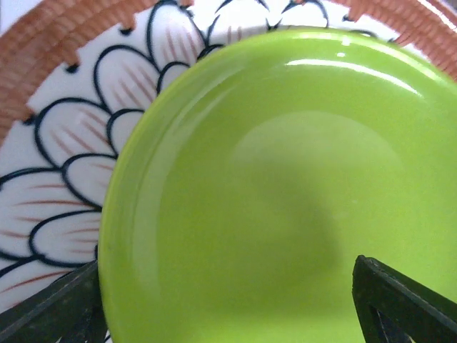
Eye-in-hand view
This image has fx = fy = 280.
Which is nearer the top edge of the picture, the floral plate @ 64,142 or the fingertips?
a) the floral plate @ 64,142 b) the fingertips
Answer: a
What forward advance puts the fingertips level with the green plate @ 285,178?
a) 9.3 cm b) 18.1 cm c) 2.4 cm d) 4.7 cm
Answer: c
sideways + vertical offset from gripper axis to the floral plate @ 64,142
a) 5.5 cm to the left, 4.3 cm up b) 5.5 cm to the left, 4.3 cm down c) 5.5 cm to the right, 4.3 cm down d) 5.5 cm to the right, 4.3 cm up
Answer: a
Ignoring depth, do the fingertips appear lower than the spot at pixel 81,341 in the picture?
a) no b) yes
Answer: a
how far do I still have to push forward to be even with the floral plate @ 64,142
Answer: 1.4 cm.
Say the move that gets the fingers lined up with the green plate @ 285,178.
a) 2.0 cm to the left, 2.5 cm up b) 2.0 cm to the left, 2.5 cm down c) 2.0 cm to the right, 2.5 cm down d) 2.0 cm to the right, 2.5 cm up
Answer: d
